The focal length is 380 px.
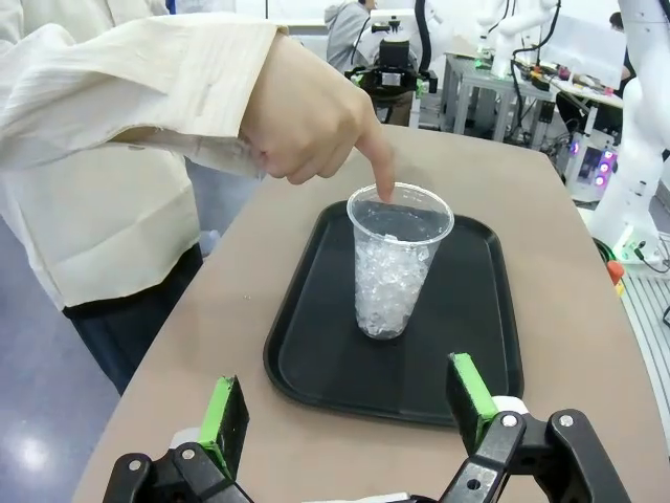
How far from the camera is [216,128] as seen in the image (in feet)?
0.588

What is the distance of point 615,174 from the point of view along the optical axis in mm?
661

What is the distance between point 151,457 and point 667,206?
3.856 m

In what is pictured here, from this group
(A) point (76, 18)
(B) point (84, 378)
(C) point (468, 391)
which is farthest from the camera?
(B) point (84, 378)

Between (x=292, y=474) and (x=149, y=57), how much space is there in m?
0.326

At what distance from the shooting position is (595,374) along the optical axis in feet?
1.223

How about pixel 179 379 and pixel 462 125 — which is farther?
pixel 462 125

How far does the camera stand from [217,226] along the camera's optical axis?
201.0 centimetres

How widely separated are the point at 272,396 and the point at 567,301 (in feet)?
1.319

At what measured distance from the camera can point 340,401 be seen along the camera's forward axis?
1.140ft

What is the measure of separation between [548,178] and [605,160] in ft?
7.520

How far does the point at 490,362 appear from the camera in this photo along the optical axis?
1.275 ft

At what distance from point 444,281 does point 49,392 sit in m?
1.496

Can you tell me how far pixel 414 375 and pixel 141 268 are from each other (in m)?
0.391

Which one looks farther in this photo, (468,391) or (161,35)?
(161,35)

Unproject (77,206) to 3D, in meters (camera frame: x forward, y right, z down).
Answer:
(0.387, -0.331, -0.080)

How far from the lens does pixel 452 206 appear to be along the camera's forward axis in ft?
2.002

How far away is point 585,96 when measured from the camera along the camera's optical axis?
1.913m

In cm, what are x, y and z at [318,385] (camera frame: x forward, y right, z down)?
(36.1, -2.4, 11.2)

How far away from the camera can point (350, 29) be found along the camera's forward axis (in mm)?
2032

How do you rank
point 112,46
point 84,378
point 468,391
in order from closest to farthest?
point 468,391 → point 112,46 → point 84,378

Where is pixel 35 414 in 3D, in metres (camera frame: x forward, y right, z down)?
(1.021, -1.175, 0.545)

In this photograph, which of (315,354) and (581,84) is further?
(581,84)
